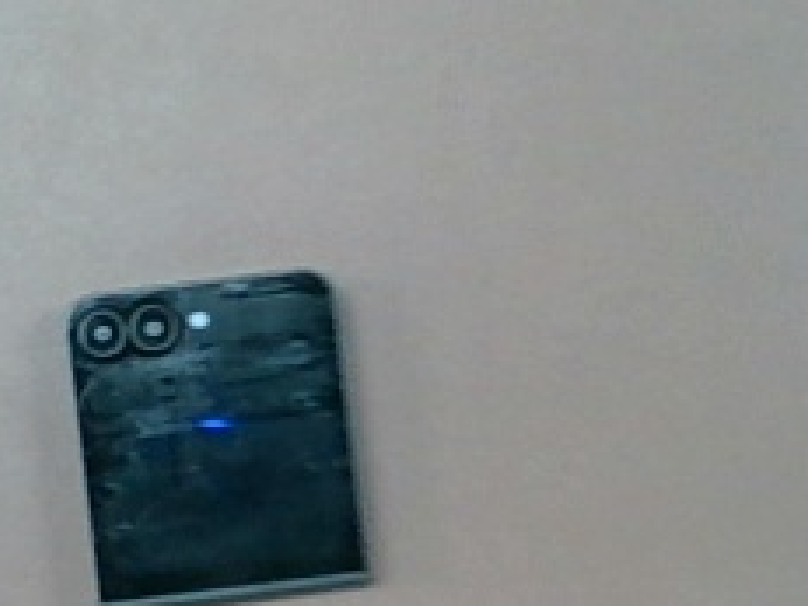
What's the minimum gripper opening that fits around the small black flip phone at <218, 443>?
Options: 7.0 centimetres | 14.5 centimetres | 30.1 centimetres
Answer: 7.0 centimetres
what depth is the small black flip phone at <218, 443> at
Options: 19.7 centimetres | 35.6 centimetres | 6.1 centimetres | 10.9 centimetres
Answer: 35.6 centimetres
